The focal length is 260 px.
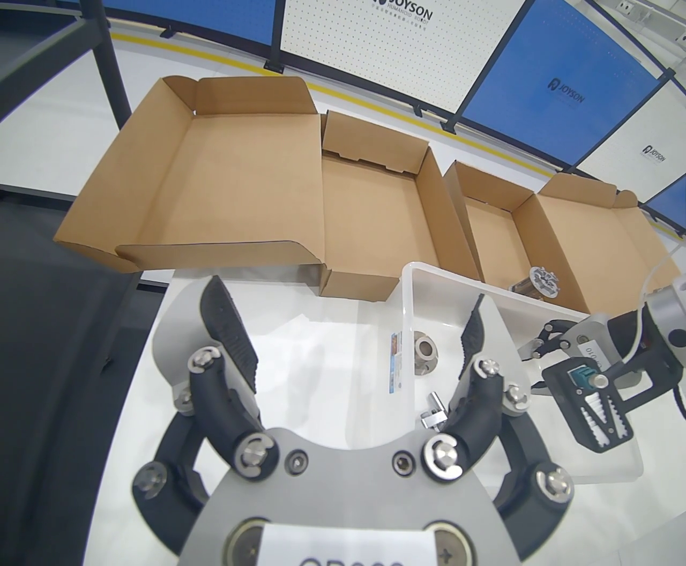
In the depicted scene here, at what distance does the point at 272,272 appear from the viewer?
340 mm

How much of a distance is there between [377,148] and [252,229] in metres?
0.305

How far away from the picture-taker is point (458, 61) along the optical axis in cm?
168.6

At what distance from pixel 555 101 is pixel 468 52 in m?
0.911

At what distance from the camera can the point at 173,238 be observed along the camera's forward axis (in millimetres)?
295

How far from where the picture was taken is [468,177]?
1.647ft

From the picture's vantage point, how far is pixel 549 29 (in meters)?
1.488

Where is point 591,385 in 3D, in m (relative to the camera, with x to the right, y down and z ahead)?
(0.190, 0.075, 0.179)

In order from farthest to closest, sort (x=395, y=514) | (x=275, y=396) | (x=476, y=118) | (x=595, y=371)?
1. (x=476, y=118)
2. (x=275, y=396)
3. (x=595, y=371)
4. (x=395, y=514)

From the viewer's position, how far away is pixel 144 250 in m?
0.237

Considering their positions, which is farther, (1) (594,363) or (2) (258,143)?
(2) (258,143)

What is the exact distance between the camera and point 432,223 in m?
0.446

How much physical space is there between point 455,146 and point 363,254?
2.017m

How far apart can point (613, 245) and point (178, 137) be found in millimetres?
837

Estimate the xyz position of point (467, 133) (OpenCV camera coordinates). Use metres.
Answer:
(1.083, -1.285, 2.108)

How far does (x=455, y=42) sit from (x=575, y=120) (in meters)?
1.375

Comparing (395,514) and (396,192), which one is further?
(396,192)

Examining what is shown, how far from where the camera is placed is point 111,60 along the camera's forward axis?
0.297 meters

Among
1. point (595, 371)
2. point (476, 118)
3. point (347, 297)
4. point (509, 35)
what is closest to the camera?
point (595, 371)

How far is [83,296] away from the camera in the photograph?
0.445 m

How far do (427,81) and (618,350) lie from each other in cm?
226.3

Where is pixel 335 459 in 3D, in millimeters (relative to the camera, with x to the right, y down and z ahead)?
(-1, 42, 60)

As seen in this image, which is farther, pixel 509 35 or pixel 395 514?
pixel 509 35
